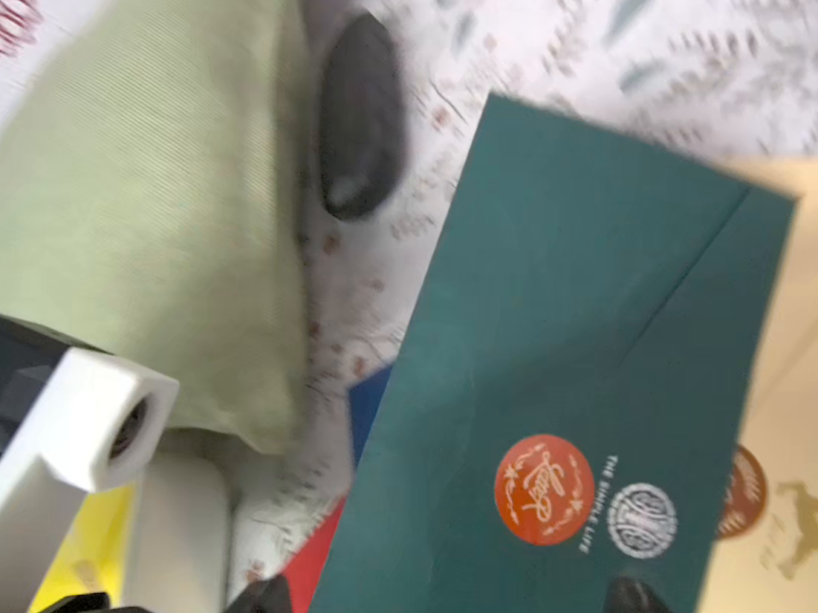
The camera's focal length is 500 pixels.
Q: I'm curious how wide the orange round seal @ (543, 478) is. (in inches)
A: About 1.1 in, judging by the image.
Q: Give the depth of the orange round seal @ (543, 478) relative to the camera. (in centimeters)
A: Roughly 13.9 cm.
